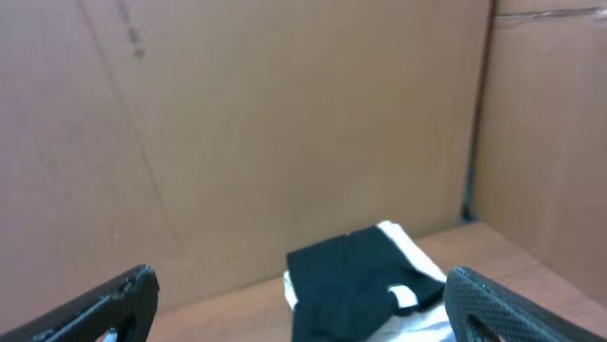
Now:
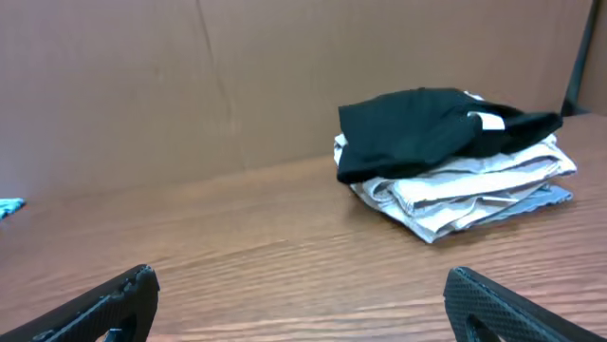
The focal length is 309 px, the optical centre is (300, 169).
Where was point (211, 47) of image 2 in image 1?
[164, 208]
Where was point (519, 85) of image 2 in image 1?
[427, 203]
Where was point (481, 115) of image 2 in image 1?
[396, 293]
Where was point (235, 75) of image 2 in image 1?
[189, 226]
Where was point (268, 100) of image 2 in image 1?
[221, 241]
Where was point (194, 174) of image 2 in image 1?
hidden
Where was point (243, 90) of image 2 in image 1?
[197, 237]
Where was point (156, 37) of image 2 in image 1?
[110, 205]
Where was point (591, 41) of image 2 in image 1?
[472, 168]
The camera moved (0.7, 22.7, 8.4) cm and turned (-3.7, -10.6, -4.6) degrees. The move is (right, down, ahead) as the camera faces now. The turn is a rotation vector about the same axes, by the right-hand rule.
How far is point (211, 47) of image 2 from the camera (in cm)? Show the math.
In image 1: (164, 208)
Lens distortion: small
Corrected for the turn = (164, 208) rotated by (3.7, 10.6, 4.6) degrees = (227, 178)
Shift in y = 178 - 47 = 131 px
Pixels from centre = 178 - 169 = 9 px
Depth = (focal length * move down - pixels from centre * move ahead) / shift = (309 * 22.7 - 9 * 8.4) / 131 = (7014.3 - 75.6) / 131 = 6938.7 / 131 = 53.0 cm
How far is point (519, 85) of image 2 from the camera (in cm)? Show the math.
In image 1: (427, 203)
Lens distortion: small
Corrected for the turn = (427, 203) rotated by (3.7, 10.6, 4.6) degrees = (496, 199)
Shift in y = 199 - 85 = 114 px
Pixels from centre = 199 - 169 = 30 px
Depth = (focal length * move down - pixels from centre * move ahead) / shift = (309 * 22.7 - 30 * 8.4) / 114 = (7014.3 - 252) / 114 = 6762.3 / 114 = 59.3 cm
